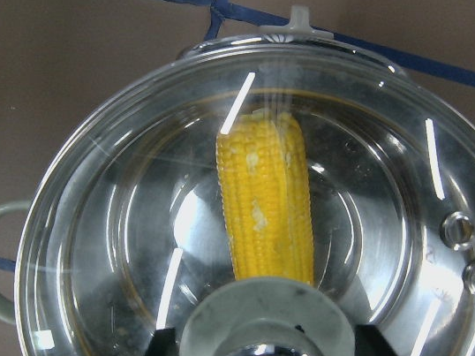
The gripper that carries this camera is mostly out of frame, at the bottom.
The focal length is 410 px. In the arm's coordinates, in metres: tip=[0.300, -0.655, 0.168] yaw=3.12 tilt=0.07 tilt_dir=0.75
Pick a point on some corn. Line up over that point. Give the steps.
Corn: at (260, 155)
Going straight down, the gripper lands at: (264, 344)
Offset right in the image ≈ 0.000 m
Offset up in the image ≈ 0.069 m
Image right, in the arm's axes = (cos(yaw), sin(yaw)) = (cos(3.12), sin(3.12)) = (-1.000, 0.022)
Image up, in the arm's axes = (-sin(yaw), cos(yaw)) = (-0.022, -1.000)
Move = offset right × image right + offset up × image up = 0.000 × (-1.000, 0.022) + 0.069 × (-0.022, -1.000) = (-0.002, -0.069) m
Target = tip + move = (0.300, -0.655) + (-0.002, -0.069) = (0.298, -0.724) m
Distance to move = √((-0.002)² + (-0.069)²) = 0.069 m
Lined up already (within 0.02 m)? 0.069 ≥ 0.02, so no
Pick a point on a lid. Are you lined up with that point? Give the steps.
Lid: at (124, 242)
Going straight down, the gripper lands at: (264, 344)
Offset right in the image ≈ -0.087 m
Offset up in the image ≈ 0.013 m
Image right, in the arm's axes = (cos(yaw), sin(yaw)) = (cos(3.12), sin(3.12)) = (-1.000, 0.022)
Image up, in the arm's axes = (-sin(yaw), cos(yaw)) = (-0.022, -1.000)
Move = offset right × image right + offset up × image up = -0.087 × (-1.000, 0.022) + 0.013 × (-0.022, -1.000) = (0.087, -0.015) m
Target = tip + move = (0.300, -0.655) + (0.087, -0.015) = (0.387, -0.670) m
Distance to move = √(0.087² + (-0.015)²) = 0.088 m
Lined up (within 0.02 m)? 0.088 ≥ 0.02, so no
